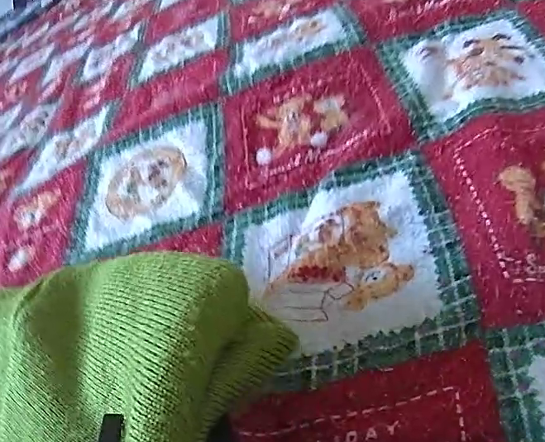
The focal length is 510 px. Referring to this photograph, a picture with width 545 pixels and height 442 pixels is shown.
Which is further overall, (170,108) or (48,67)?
(48,67)

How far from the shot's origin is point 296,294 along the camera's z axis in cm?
17.4

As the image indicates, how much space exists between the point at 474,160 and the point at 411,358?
0.282ft

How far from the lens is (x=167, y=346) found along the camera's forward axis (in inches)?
4.23

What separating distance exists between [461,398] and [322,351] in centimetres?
4.6

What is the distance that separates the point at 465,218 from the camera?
0.167 m

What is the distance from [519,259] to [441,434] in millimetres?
61

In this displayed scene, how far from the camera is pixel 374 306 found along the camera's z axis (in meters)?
0.157

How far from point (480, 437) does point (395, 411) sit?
0.025 m

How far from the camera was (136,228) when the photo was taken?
243 mm

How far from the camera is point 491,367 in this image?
12.4 cm

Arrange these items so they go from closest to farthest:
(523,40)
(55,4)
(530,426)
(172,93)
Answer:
(530,426) → (523,40) → (172,93) → (55,4)

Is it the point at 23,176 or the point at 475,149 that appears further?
the point at 23,176

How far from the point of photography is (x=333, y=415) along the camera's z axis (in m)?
0.132

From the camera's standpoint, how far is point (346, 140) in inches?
8.86

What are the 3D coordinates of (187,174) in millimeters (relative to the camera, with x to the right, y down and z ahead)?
(-43, -24, 257)

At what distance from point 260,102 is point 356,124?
6.6 centimetres

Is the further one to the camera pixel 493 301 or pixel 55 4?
pixel 55 4

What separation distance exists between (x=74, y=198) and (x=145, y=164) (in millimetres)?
52

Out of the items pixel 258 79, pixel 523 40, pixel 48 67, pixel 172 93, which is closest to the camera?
pixel 523 40

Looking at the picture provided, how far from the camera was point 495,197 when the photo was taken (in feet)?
0.549

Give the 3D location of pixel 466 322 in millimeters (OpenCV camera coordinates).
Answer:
(57, 27, 138)

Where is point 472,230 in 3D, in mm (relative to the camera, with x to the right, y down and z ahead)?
(68, 1, 162)
